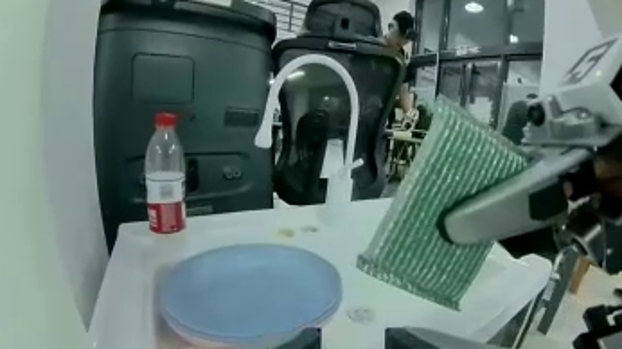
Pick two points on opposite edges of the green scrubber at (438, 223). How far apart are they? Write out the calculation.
Physical size ≈ 12.1 cm
Endpoints: (406, 290), (486, 127)
Size in pixels = √((486 − 406)² + (290 − 127)²) = 182 px
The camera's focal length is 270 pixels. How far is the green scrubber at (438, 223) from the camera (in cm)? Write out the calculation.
Depth = focal length × physical size / size in pixels = 270 × 12.1 / 182 = 18.0 cm
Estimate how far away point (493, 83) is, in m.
5.237
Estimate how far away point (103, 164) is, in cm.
54.1
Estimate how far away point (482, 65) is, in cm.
535.1
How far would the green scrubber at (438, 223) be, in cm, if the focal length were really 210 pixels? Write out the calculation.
Depth = focal length × physical size / size in pixels = 210 × 12.1 / 182 = 14.0 cm
